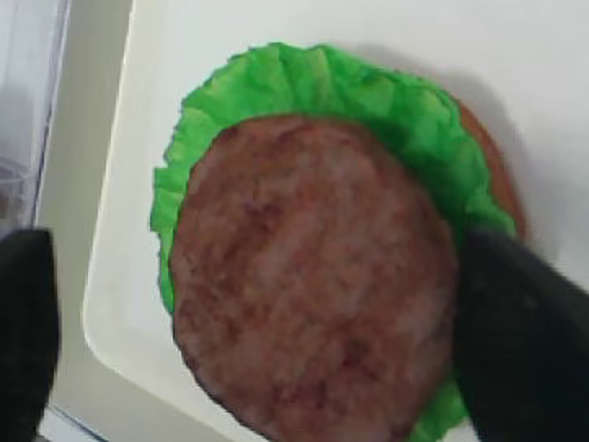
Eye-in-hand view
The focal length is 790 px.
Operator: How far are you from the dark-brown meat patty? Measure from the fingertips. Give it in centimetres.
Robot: around 7.9 cm
